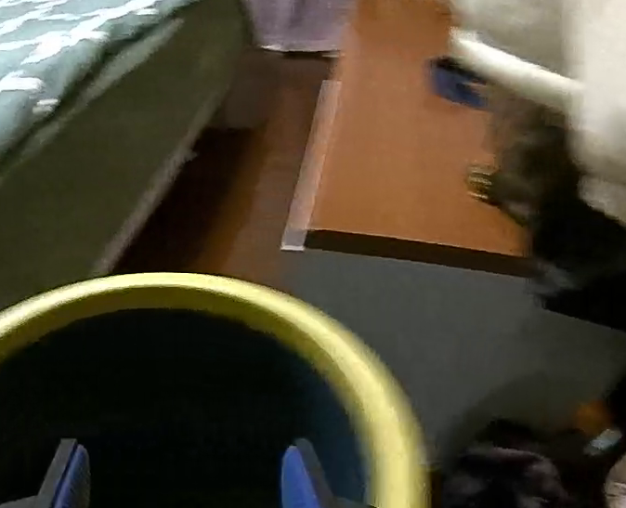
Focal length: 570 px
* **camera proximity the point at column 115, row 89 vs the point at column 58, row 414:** point at column 58, row 414
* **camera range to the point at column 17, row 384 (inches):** 10.6
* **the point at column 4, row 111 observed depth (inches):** 31.4
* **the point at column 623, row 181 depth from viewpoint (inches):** 8.8
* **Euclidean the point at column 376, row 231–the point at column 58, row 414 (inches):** 14.6
